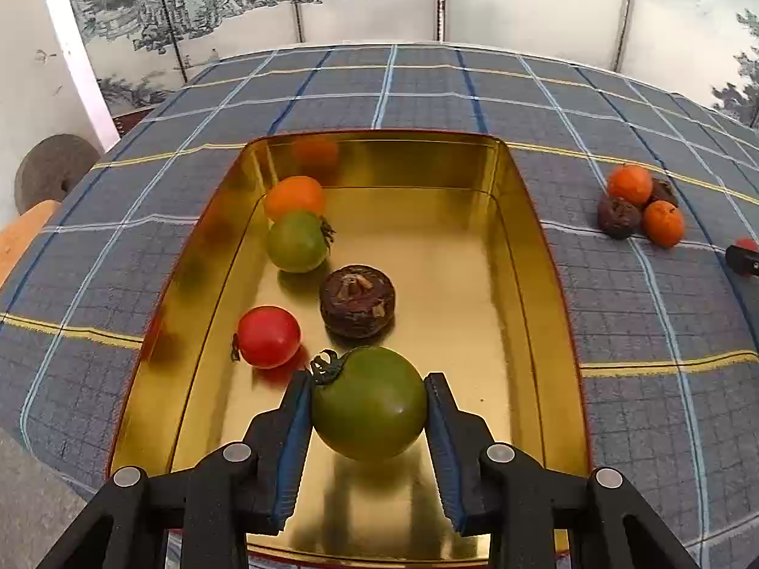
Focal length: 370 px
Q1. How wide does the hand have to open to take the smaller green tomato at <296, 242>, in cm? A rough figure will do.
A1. 3 cm

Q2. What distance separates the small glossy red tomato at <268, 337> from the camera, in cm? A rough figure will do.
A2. 16 cm

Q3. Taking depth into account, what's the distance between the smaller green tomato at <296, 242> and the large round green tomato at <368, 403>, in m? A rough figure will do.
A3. 0.12 m

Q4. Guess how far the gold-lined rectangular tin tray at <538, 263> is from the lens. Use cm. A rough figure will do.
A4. 17 cm

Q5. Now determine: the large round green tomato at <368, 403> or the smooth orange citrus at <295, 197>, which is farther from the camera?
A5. the smooth orange citrus

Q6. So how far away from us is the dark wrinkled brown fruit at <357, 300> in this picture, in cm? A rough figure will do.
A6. 18 cm

